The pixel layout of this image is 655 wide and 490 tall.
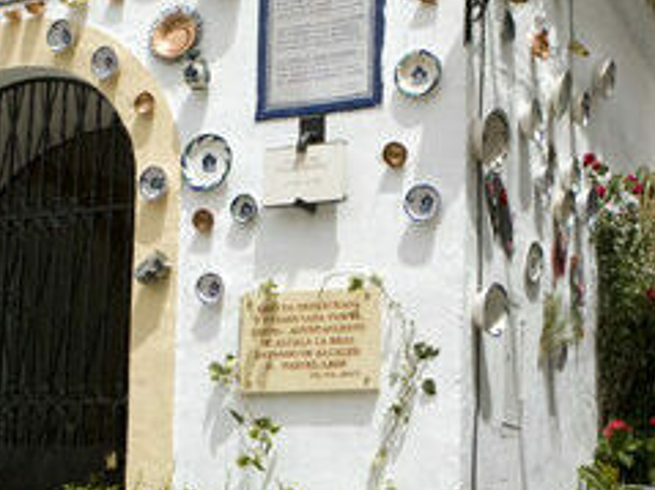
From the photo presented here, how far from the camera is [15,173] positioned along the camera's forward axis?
755cm

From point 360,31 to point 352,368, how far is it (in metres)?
1.53

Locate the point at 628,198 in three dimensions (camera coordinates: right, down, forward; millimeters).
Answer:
(1919, -297, 8668)

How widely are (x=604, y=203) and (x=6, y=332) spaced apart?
3584 millimetres

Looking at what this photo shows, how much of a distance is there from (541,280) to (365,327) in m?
1.41

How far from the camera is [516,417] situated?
21.1 ft

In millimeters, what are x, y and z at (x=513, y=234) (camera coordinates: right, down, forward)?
(883, -53, 6457)

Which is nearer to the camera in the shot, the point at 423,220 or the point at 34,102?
the point at 423,220

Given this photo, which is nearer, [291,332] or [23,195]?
[291,332]

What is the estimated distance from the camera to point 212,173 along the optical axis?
6388 mm

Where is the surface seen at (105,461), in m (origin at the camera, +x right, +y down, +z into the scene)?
(-1.08, 1.05, 6.61)

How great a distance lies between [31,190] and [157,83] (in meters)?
1.75

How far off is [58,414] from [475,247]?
7.95 ft

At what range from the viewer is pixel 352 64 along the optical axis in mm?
6161

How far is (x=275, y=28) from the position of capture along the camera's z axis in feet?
20.8

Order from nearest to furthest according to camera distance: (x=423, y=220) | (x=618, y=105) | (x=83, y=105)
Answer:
(x=423, y=220), (x=83, y=105), (x=618, y=105)

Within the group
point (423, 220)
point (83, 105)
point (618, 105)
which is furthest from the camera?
point (618, 105)

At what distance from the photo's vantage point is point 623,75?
31.5ft

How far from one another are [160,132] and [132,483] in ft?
5.47

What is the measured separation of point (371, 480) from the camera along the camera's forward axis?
5817mm

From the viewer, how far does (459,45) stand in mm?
5970

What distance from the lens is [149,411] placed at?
6.33 metres

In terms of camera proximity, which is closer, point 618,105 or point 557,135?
point 557,135
